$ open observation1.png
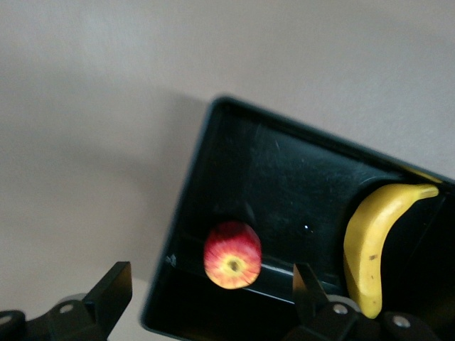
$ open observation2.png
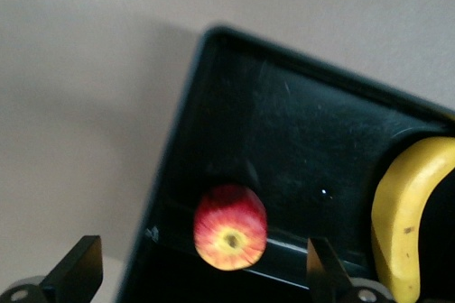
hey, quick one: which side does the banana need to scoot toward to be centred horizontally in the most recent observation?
left
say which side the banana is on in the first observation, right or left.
right
